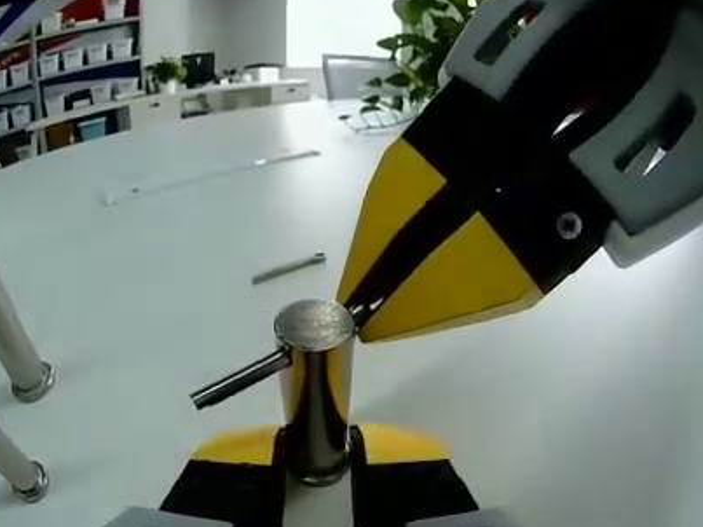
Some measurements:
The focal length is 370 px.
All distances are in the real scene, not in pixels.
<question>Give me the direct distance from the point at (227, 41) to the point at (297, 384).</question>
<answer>6.128 m.</answer>
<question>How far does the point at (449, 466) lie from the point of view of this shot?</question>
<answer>0.077 m.</answer>
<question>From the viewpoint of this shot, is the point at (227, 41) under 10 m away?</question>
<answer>Yes.</answer>
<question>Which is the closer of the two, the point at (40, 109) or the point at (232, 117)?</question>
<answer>The point at (232, 117).</answer>
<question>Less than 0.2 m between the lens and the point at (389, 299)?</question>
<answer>Yes.</answer>
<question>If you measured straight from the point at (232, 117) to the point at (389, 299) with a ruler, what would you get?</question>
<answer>0.910 m.</answer>
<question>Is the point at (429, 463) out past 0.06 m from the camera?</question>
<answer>Yes.</answer>
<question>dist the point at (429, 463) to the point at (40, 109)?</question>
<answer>5.326 m.</answer>
